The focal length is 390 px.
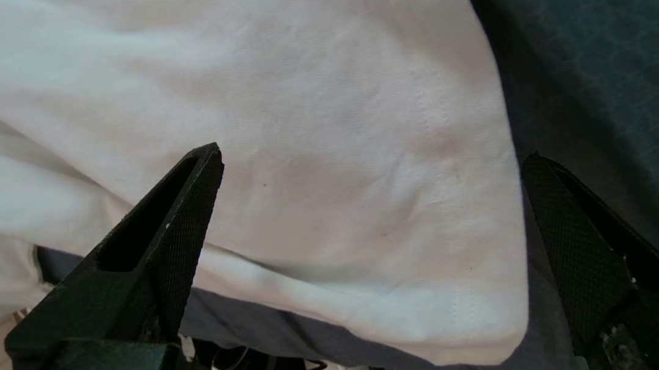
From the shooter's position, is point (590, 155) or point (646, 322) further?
point (590, 155)

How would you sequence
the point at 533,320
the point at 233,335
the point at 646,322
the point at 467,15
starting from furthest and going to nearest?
the point at 233,335 > the point at 533,320 > the point at 467,15 > the point at 646,322

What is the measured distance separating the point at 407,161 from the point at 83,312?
0.339 ft

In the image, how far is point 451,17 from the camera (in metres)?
0.115

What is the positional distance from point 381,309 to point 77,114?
0.161 meters

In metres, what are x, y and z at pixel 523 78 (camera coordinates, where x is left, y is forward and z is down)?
(-0.067, 0.133, -0.037)

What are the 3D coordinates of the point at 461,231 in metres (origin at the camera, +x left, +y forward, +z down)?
(-0.048, 0.142, 0.017)

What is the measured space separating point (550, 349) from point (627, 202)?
0.257 ft

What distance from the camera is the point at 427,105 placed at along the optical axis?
0.127 m

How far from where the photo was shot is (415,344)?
6.20 inches

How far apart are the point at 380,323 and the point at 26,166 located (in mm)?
200

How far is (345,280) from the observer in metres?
0.163

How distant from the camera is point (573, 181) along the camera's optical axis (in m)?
0.093

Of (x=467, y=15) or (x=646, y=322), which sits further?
(x=467, y=15)

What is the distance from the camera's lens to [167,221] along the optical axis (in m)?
0.084

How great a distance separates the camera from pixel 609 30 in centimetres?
11.8

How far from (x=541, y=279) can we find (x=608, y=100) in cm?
7.4

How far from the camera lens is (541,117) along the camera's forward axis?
0.138 metres

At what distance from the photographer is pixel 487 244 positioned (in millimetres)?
141

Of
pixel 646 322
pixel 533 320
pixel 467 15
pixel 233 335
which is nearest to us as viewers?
pixel 646 322

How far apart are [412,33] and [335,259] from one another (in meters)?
0.090

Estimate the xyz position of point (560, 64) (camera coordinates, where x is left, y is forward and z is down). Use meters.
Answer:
(-0.076, 0.126, -0.040)
